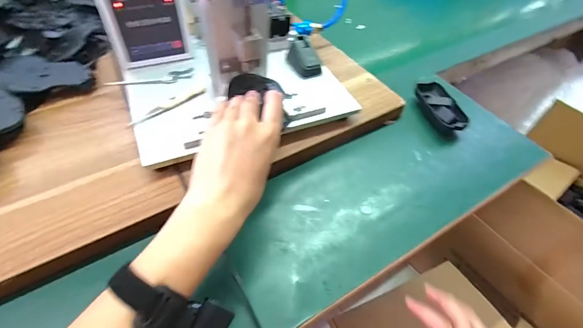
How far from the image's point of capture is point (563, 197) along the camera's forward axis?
0.897 m

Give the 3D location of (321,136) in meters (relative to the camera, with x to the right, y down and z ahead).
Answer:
(0.044, -0.039, 0.477)

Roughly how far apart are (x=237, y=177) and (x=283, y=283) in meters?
0.137

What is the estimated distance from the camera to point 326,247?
1.295ft

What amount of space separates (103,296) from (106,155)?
240 mm

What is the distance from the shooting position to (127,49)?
1.609 ft

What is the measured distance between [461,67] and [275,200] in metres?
0.552

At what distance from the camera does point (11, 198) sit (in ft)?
1.264

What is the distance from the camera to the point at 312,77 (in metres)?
0.527

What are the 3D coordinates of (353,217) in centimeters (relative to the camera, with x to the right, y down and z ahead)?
(8.0, 6.9, 42.4)

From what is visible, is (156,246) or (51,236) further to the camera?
(51,236)

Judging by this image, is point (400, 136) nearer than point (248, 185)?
No

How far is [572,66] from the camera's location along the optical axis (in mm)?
1148

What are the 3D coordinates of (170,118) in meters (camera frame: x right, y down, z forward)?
(-0.161, -0.060, 0.441)

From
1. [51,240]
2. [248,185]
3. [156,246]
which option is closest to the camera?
[156,246]

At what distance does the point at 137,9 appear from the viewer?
0.466 meters

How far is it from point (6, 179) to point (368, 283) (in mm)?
448

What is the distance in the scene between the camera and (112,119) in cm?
46.7

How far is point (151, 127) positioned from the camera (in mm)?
431

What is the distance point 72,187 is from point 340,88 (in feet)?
1.252

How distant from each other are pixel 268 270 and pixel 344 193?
0.150 metres

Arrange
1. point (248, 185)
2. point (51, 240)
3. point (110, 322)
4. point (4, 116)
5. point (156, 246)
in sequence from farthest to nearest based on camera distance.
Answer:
point (4, 116) → point (51, 240) → point (248, 185) → point (156, 246) → point (110, 322)

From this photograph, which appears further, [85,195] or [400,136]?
[400,136]
